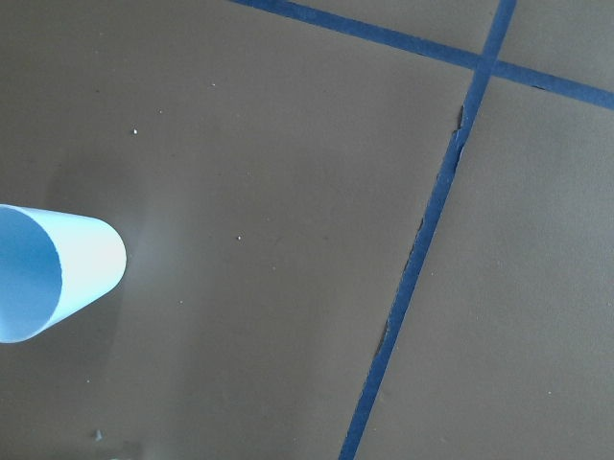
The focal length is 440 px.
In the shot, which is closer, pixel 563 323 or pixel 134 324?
pixel 563 323

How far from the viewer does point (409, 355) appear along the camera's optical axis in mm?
299

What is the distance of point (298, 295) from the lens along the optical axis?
0.307 meters

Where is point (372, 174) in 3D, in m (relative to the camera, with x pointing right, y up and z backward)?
(0.043, 0.036, -0.296)

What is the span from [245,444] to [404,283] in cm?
16.2

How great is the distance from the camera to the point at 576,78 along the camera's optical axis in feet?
0.909

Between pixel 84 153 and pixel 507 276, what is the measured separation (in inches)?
12.01

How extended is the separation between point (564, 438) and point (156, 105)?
0.356 metres

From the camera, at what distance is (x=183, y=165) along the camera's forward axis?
312mm

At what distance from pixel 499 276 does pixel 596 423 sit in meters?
0.114

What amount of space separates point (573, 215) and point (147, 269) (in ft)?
0.950

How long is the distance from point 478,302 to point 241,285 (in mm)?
160

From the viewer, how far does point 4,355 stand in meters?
0.338

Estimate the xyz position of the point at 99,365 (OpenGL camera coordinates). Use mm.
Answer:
(-155, -102, -328)

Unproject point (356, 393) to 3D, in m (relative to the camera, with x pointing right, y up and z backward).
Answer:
(0.033, -0.114, -0.305)

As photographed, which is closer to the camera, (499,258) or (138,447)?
(499,258)

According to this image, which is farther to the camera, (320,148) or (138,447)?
(138,447)

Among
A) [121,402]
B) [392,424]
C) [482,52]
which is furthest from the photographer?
[121,402]

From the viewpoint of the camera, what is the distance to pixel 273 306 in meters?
0.309

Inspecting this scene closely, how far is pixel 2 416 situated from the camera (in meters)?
0.341

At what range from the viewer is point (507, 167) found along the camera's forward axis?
285mm

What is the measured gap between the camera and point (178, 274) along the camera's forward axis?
1.040ft

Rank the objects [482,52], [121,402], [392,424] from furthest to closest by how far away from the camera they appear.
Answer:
[121,402] → [392,424] → [482,52]
